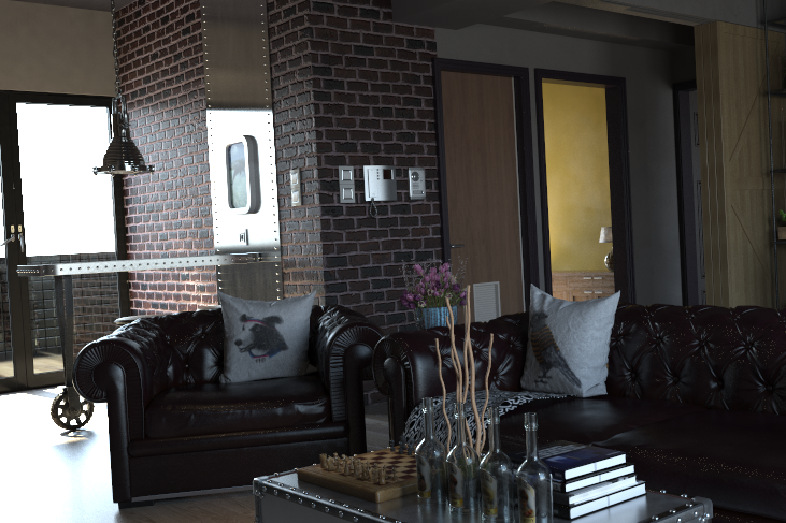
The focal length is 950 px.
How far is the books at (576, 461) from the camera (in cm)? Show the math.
Edge pixels: (549, 470), (622, 452)
True size ≈ 20.2 cm
Size in the image = √((622 − 549)² + (470 − 452)²) = 75 px
Distance = focal length × true size / size in the image = 950 × 20.2 / 75 = 255.9 cm
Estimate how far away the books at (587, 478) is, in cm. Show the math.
Edge pixels: (553, 485), (633, 473)
True size ≈ 22.1 cm
Size in the image = √((633 − 553)² + (485 − 473)²) = 81 px
Distance = focal length × true size / size in the image = 950 × 22.1 / 81 = 259.2 cm
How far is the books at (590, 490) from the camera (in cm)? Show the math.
Edge pixels: (552, 498), (639, 483)
True size ≈ 23.8 cm
Size in the image = √((639 − 552)² + (498 − 483)²) = 88 px
Distance = focal length × true size / size in the image = 950 × 23.8 / 88 = 256.9 cm
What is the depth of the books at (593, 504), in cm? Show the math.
Edge pixels: (553, 515), (645, 490)
True size ≈ 25.8 cm
Size in the image = √((645 − 553)² + (515 − 490)²) = 95 px
Distance = focal length × true size / size in the image = 950 × 25.8 / 95 = 258.0 cm
